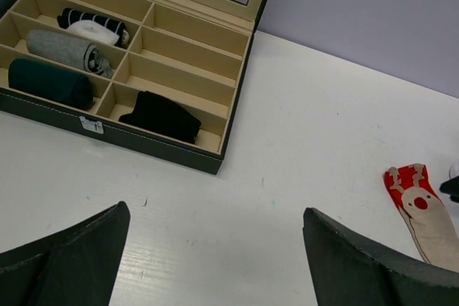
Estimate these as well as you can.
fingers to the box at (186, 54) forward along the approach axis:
38 cm
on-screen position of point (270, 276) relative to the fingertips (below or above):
below
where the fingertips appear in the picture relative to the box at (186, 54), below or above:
below
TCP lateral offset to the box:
left by 7 cm
